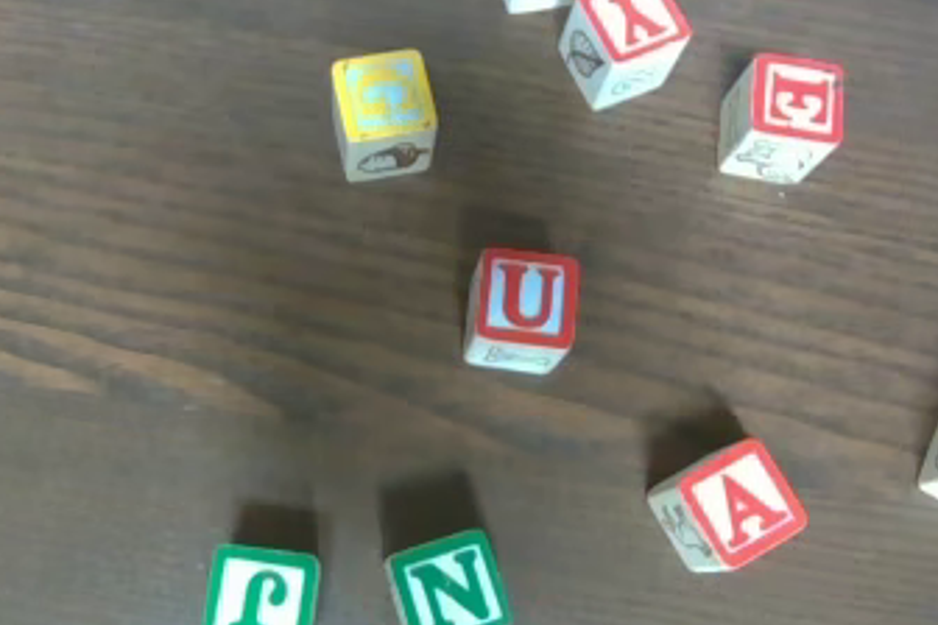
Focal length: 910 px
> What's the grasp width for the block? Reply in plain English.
That'd be about 4 centimetres.
